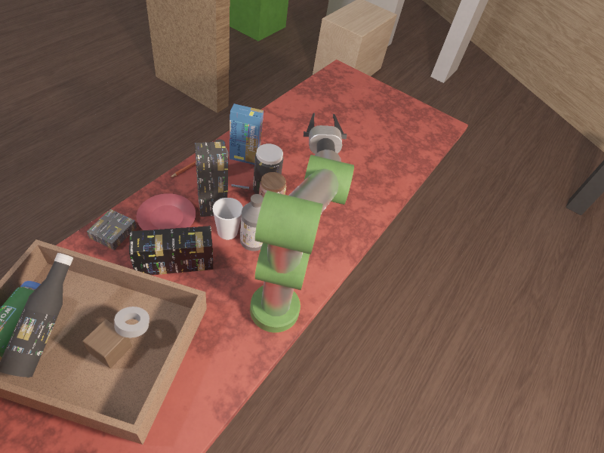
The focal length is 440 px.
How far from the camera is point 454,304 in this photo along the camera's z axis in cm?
194.0

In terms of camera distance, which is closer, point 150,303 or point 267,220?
point 267,220

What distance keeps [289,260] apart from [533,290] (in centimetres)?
169.7

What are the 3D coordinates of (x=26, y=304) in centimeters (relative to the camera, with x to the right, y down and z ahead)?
(-51.8, 14.7, 82.6)

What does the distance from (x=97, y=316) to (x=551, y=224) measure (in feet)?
7.480

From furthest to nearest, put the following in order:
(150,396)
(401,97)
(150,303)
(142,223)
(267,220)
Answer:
(401,97)
(142,223)
(150,303)
(150,396)
(267,220)

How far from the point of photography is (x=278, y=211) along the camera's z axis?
2.261ft

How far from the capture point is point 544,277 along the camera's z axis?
6.933ft

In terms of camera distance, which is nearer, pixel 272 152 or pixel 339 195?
pixel 339 195

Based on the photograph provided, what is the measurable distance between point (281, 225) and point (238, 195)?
0.585 m

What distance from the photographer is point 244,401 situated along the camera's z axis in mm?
899

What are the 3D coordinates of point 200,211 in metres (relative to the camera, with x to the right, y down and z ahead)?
(-0.269, -0.039, 1.160)

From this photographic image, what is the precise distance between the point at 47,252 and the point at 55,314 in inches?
7.99

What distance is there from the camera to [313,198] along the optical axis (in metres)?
0.768

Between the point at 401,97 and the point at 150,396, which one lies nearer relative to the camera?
the point at 150,396

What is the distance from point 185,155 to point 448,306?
1499mm

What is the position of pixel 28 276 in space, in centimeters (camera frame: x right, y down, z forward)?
(-60.4, 11.1, 96.8)

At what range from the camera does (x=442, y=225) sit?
224.0cm

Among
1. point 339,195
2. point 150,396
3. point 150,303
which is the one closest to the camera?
point 150,396

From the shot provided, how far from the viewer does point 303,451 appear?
1.477 m

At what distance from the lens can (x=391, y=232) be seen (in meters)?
2.159

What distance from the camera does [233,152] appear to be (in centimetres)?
131.2

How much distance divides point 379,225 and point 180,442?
29.13 inches
